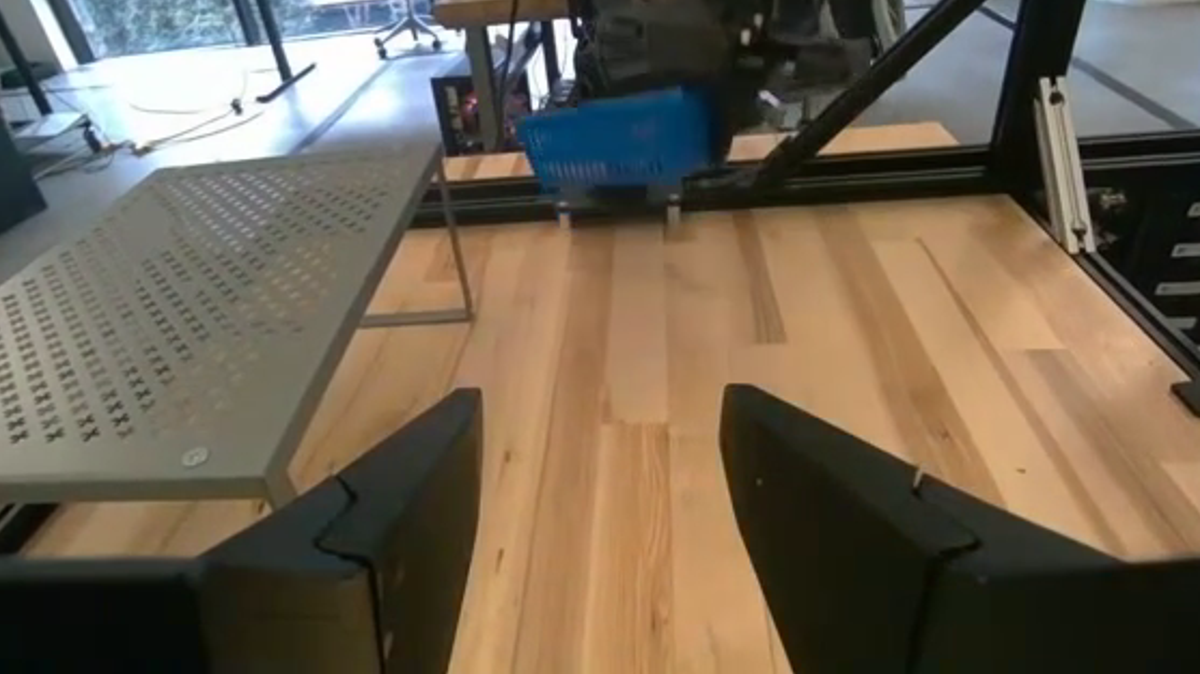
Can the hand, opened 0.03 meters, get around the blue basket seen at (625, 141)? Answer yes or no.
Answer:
No.
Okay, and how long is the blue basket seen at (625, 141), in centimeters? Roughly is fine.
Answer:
14 centimeters.
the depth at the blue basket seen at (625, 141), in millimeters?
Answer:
514 millimeters.
